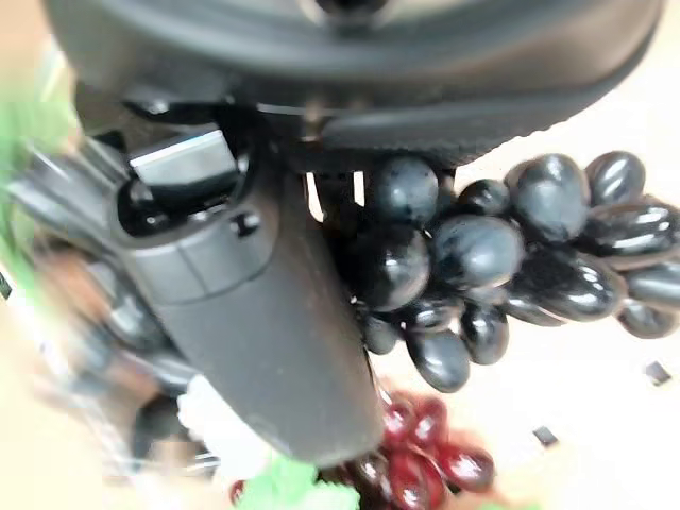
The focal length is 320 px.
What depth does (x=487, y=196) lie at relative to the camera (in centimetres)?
8.8

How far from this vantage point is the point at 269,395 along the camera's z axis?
68 mm

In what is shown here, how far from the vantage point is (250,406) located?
0.231 ft

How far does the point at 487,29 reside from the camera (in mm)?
39

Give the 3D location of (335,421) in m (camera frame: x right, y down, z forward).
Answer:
(0.000, 0.039, 0.080)

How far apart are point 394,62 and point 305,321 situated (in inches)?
1.78

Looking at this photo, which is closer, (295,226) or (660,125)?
(295,226)

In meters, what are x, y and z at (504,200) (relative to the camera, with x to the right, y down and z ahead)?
(0.046, -0.018, 0.087)

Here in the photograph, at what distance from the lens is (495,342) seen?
0.331ft

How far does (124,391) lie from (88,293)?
0.253 feet

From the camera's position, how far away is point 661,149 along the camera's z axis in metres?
0.17

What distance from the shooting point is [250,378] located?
6.5cm

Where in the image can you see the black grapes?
(498, 254)

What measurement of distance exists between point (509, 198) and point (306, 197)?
2.24 inches

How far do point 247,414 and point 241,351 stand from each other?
0.02m

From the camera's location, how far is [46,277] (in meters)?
0.17

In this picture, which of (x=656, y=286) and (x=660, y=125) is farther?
(x=660, y=125)

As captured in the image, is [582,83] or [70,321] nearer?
[582,83]
